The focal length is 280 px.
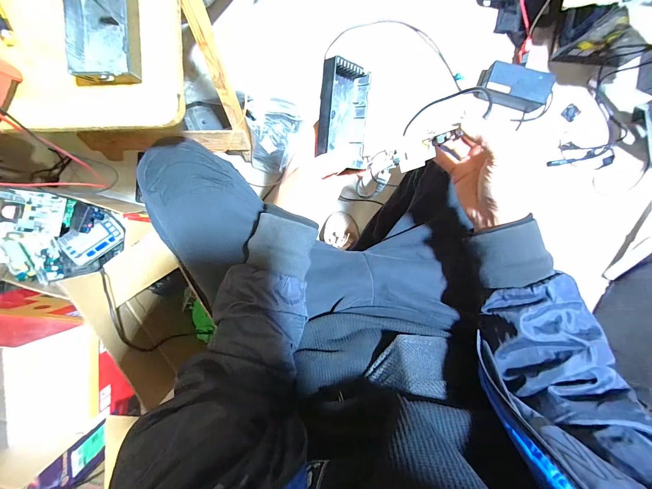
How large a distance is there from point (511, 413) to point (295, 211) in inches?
26.65

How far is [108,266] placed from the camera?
612 mm

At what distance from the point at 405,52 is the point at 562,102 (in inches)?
17.83

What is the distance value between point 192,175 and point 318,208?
46.2 cm

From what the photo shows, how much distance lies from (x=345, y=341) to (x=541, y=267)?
9.70 inches

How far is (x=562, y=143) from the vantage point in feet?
2.554

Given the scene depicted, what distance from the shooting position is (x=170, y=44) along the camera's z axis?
1.014 ft

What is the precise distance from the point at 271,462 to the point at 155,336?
1.794 feet

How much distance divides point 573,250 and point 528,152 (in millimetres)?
362

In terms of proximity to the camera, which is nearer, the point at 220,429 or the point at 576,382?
the point at 220,429

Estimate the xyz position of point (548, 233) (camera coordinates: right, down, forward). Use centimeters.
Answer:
(75.4, -3.7, 94.0)

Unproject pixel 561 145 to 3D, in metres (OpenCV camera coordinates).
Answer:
(0.663, -0.278, 0.781)

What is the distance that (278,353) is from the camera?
0.331 meters

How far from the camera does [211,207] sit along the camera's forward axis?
1.320 feet

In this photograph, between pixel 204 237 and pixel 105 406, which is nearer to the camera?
pixel 204 237

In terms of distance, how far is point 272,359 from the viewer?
13.02 inches

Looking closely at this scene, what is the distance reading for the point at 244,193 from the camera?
431mm

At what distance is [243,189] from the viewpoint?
0.435m

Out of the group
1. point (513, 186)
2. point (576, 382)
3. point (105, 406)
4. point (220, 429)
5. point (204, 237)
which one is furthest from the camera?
point (513, 186)

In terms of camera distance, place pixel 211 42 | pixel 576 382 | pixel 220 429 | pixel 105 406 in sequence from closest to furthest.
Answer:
1. pixel 220 429
2. pixel 576 382
3. pixel 211 42
4. pixel 105 406

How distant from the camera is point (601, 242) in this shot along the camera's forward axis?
826 mm

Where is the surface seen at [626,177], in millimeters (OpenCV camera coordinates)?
(841, -188, 775)
